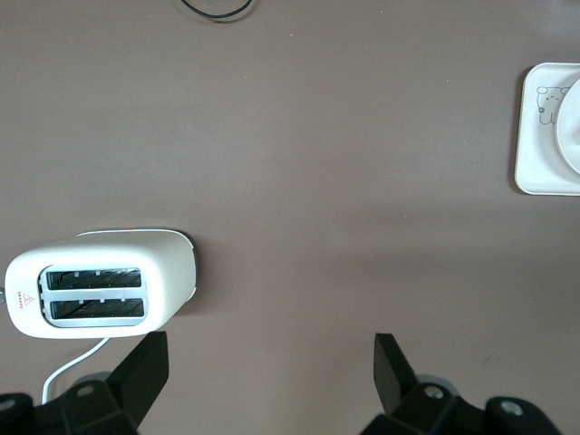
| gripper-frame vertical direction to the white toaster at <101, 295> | Down. |
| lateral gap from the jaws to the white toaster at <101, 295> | Left by 26 centimetres. |
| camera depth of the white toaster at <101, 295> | 48 centimetres. |
